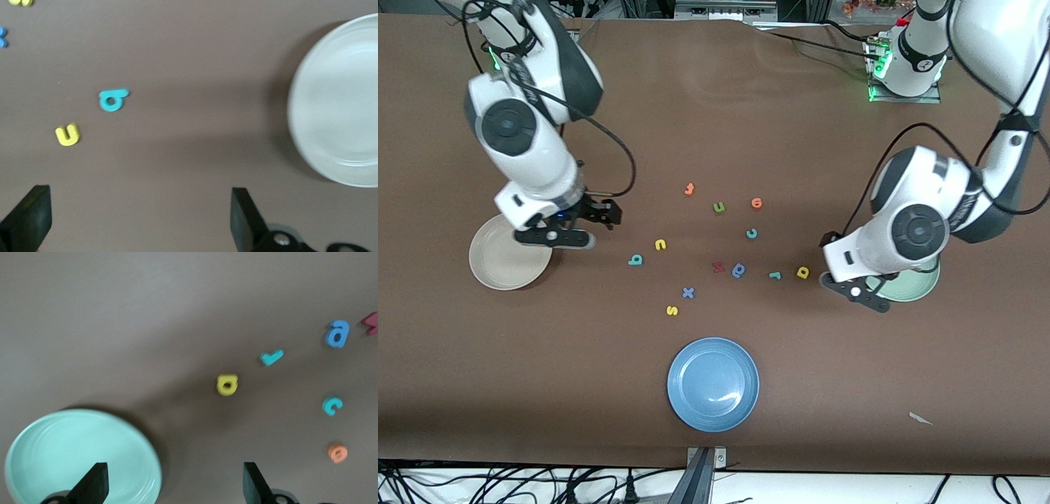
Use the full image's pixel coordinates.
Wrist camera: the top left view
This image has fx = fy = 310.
If I'm the end effector, what's the offset to the beige plate at (356, 99) from my fingertips, in mm? Answer: 237mm right, 17mm up and 192mm forward
